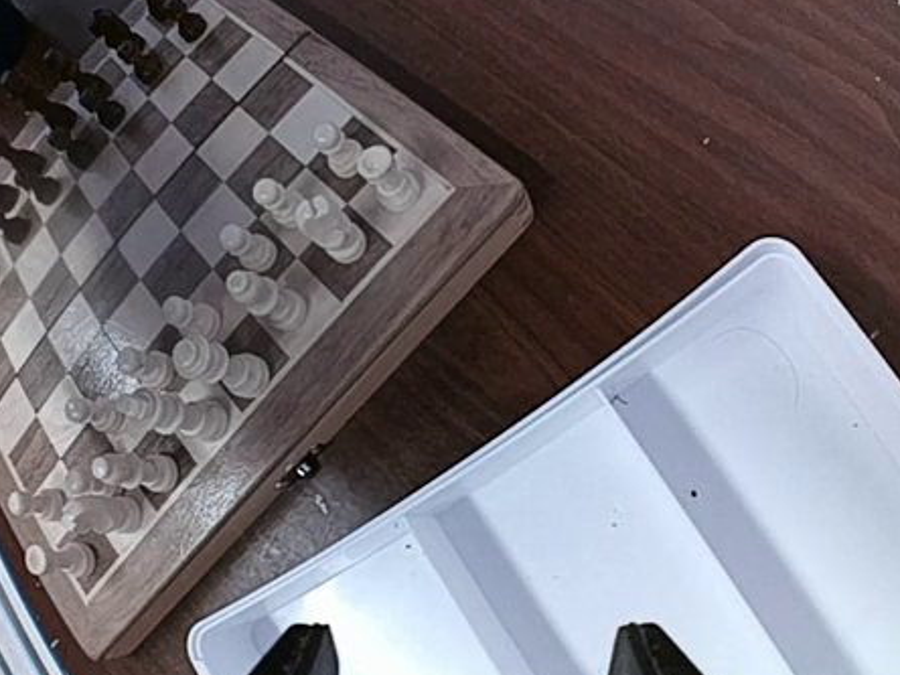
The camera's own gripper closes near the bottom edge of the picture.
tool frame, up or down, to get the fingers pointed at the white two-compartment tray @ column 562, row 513 Down
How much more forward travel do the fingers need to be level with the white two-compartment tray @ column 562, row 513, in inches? Around 5.1 inches
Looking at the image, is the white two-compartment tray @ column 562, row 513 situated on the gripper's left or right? Right
